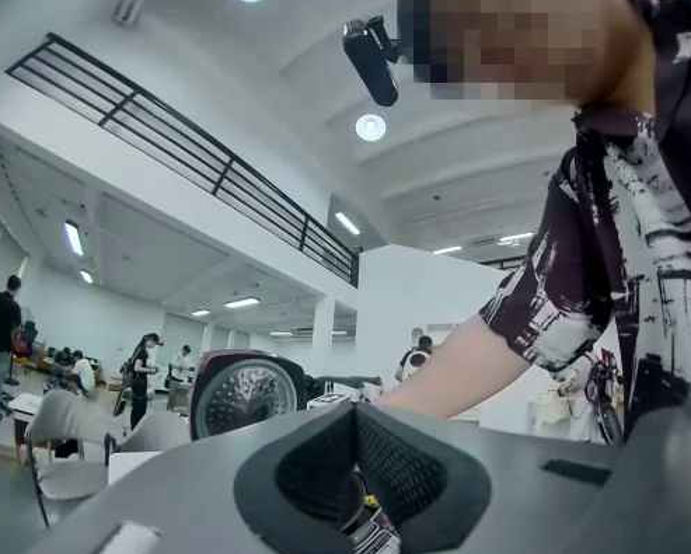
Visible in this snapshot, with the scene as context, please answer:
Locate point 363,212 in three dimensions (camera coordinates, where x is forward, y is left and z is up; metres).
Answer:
(5.428, -0.468, 1.686)

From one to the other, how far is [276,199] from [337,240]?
1.542 meters

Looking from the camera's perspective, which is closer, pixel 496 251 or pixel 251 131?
pixel 251 131

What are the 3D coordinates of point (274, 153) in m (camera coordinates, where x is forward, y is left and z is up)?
(3.396, 1.244, 2.181)

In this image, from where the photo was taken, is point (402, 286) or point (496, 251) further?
point (496, 251)

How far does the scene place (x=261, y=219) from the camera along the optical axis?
2.980 m

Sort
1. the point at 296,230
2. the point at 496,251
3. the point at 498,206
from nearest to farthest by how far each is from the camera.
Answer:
the point at 296,230 → the point at 498,206 → the point at 496,251

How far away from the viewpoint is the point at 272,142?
11.090 ft

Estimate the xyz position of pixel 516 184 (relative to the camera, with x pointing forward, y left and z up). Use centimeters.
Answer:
(483.3, -479.2, 273.8)

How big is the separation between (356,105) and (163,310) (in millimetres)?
7568

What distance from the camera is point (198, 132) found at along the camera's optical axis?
213.1 cm

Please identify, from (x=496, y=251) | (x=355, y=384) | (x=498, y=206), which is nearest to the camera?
(x=355, y=384)

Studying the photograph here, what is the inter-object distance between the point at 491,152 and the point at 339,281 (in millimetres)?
5062

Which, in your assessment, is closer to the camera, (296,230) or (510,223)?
(296,230)

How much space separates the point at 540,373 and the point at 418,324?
2001 mm

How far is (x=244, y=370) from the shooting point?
381 mm

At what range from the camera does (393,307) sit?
376.3cm

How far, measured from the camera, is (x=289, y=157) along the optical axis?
3.714 metres

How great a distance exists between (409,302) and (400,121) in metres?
4.156

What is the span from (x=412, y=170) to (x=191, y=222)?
551.1 cm

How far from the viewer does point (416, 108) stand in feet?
13.083

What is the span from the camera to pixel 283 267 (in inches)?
112.14

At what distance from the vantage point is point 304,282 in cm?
314.0
